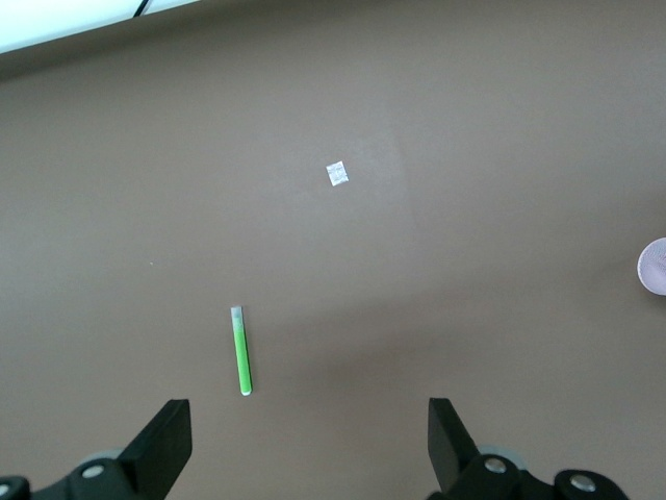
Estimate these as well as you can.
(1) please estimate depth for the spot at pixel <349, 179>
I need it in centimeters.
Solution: around 57.4 centimeters
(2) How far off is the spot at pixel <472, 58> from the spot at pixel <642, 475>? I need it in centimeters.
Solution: around 64.1 centimeters
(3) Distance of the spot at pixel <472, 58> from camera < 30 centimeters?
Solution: no
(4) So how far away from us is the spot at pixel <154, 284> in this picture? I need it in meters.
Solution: around 0.597 meters
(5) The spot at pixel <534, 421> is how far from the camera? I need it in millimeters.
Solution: around 580 millimeters
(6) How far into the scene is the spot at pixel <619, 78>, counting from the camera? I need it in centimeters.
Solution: around 54.8 centimeters
